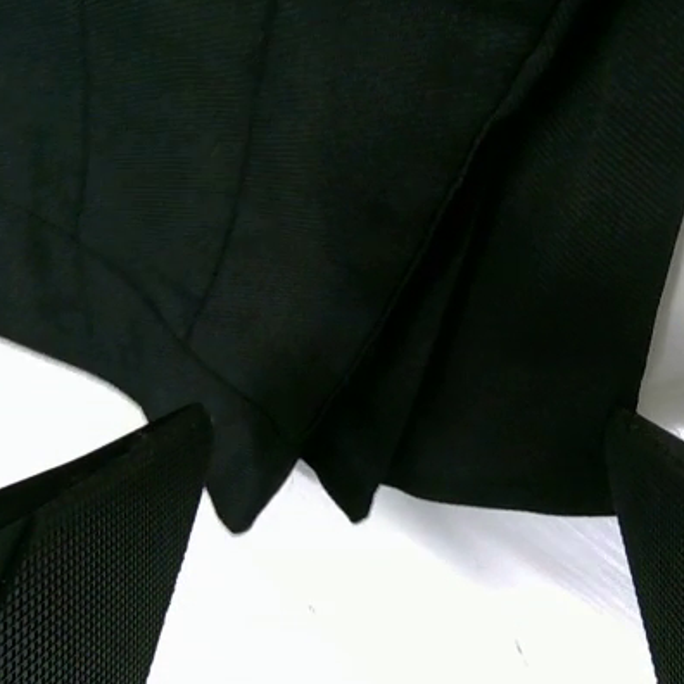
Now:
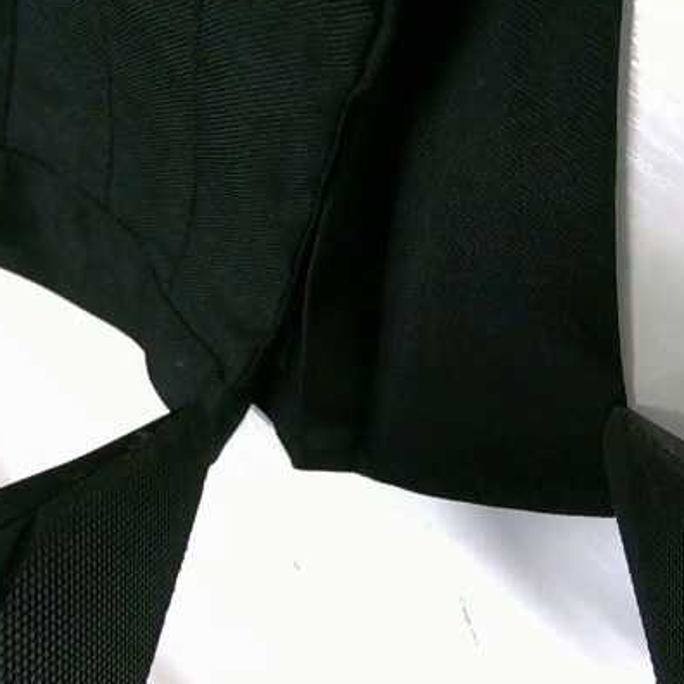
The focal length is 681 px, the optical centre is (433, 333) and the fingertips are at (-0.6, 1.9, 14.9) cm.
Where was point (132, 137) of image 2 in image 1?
[124, 155]
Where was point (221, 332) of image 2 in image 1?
[272, 383]
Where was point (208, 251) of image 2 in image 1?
[253, 291]
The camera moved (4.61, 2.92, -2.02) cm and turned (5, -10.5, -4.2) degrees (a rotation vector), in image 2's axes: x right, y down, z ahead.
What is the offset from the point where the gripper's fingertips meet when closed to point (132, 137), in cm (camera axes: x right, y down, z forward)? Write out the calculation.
In image 1: (124, 155)
Lens distortion: small
Corrected for the turn = (124, 155) rotated by (-5, 10.5, 4.2) degrees = (279, 210)
Parallax in x = 279 - 132 = 147 px
Pixels from centre = 279 - 433 = -154 px
Depth = (focal length * move right - pixels from centre * move ahead) / parallax = (681 * 4.61 - (-154) * (-2.02)) / 147 = (3139.41 - 311.08) / 147 = 2828.33 / 147 = 19.2 cm
Right of the camera = (x - centre x) * depth / focal length = (132 - 433) * 19.2 / 681 = -8.5 cm
Down from the camera = (y - centre y) * depth / focal length = (137 - 333) * 19.2 / 681 = -5.5 cm
Offset = (right, down, depth) - fingertips = (-8.5, -5.5, 19.2) - (-0.6, 1.9, 14.9) = (-7.9, -7.4, 4.3) cm
Would the fingertips close on that exact spot? no
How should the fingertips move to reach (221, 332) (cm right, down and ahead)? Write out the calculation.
In image 1: (272, 383)
Lens distortion: small
Corrected for the turn = (272, 383) rotated by (-5, 10.5, 4.2) degrees = (393, 434)
Parallax in x = 393 - 221 = 172 px
Pixels from centre = 393 - 433 = -40 px
Depth = (focal length * move right - pixels from centre * move ahead) / parallax = (681 * 4.61 - (-40) * (-2.02)) / 172 = (3139.41 - 80.8) / 172 = 3058.61 / 172 = 17.8 cm
Right of the camera = (x - centre x) * depth / focal length = (221 - 433) * 17.8 / 681 = -5.5 cm
Down from the camera = (y - centre y) * depth / focal length = (332 - 333) * 17.8 / 681 = 0.0 cm
Offset = (right, down, depth) - fingertips = (-5.5, 0.0, 17.8) - (-0.6, 1.9, 14.9) = (-4.9, -1.9, 2.9) cm
Would the fingertips close on that exact spot? no
